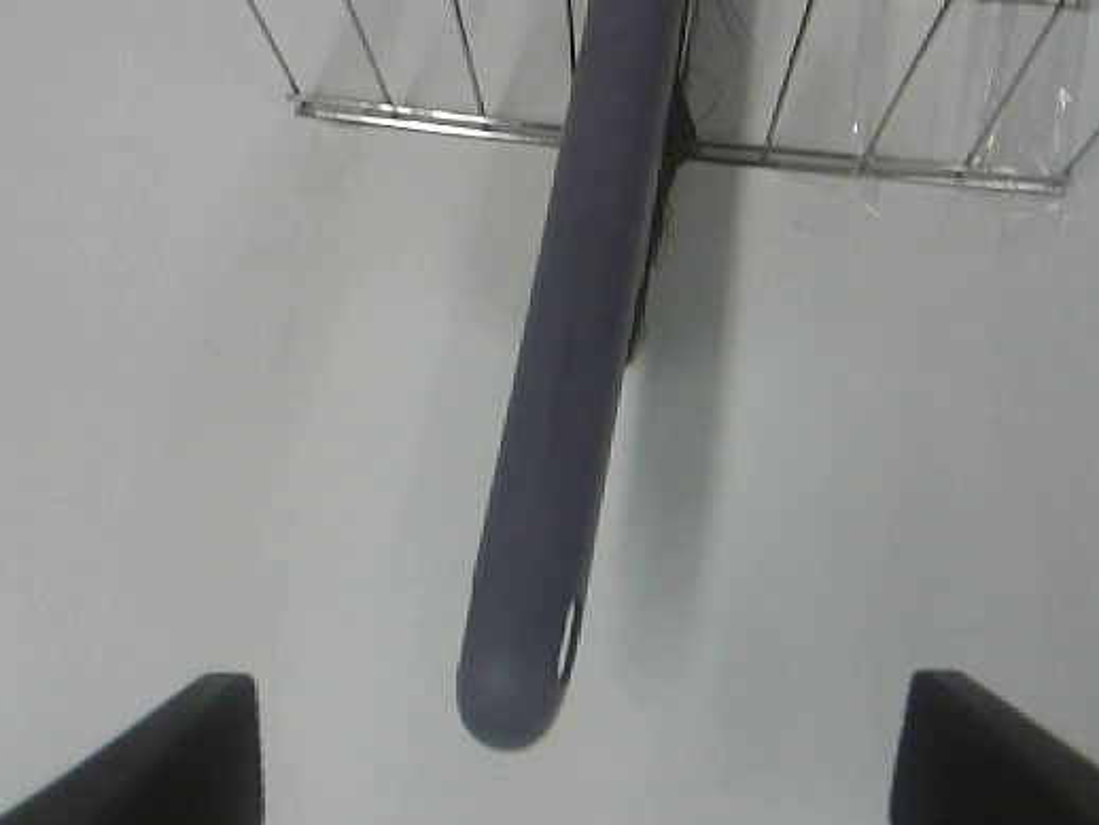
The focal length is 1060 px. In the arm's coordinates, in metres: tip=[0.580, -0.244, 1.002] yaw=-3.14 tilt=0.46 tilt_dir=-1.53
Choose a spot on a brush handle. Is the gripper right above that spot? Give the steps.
Brush handle: at (522, 626)
Where the gripper would land: (574, 652)
Error right in the image ≈ -0.012 m
Error up in the image ≈ 0.006 m
Image right, in the arm's axes = (cos(yaw), sin(yaw)) = (cos(-3.14), sin(-3.14)) = (-1.000, -0.002)
Image up, in the arm's axes = (-sin(yaw), cos(yaw)) = (0.002, -1.000)
Move = error right · image right + error up · image up = -0.012 · (-1.000, -0.002) + 0.006 · (0.002, -1.000) = (0.012, -0.006) m
Target = tip + move = (0.580, -0.244) + (0.012, -0.006) = (0.592, -0.250) m
Distance to move = √(0.012² + (-0.006)²) = 0.013 m
Lined up (within 0.02 m)? 0.013 < 0.02, so yes
